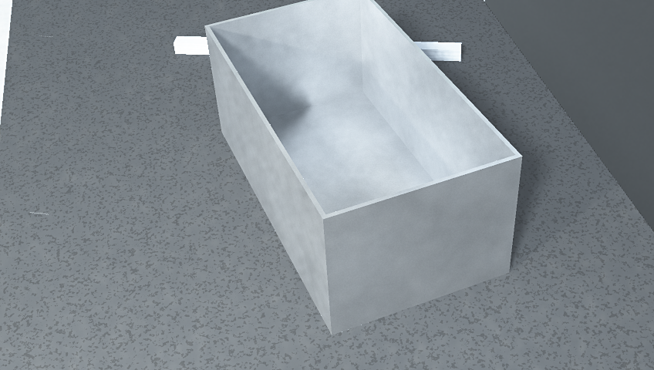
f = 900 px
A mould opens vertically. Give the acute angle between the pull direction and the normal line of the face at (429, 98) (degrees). 90°
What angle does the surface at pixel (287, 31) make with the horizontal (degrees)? 90°
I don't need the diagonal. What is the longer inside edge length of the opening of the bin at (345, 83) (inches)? 9.9 in
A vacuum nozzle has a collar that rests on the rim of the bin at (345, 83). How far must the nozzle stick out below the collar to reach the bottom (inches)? 4.2 in
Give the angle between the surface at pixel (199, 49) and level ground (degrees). 90°
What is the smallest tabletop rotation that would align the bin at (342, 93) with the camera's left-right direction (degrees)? 68°
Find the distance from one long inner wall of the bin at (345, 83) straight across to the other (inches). 5.3 in
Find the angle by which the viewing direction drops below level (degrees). 40°
